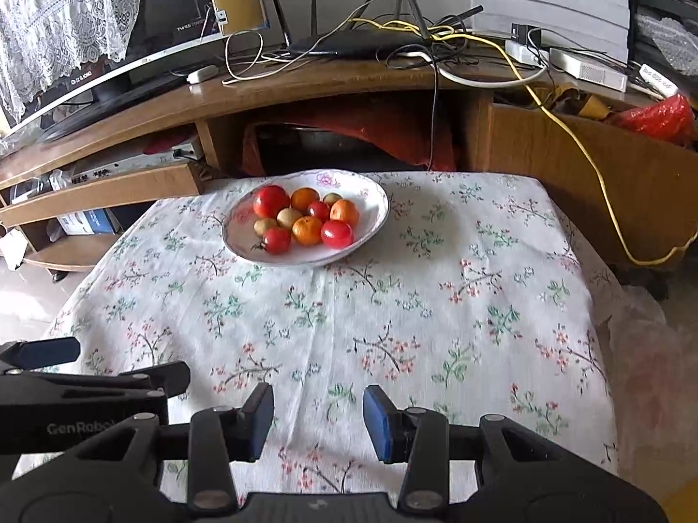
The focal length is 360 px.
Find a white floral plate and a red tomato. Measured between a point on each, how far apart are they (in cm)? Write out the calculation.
White floral plate: at (371, 201), depth: about 39.5 cm
Red tomato: at (336, 234), depth: about 34.9 cm
Gap across the image: about 6.5 cm
Depth gap = 39.5 - 34.9 = 4.6 cm
Total distance = sqrt(gap across the image^2 + depth gap^2) = sqrt(6.5^2 + 4.6^2) = 8.0 cm
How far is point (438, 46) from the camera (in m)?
0.409
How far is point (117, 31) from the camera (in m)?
0.466
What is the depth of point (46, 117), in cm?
83.9
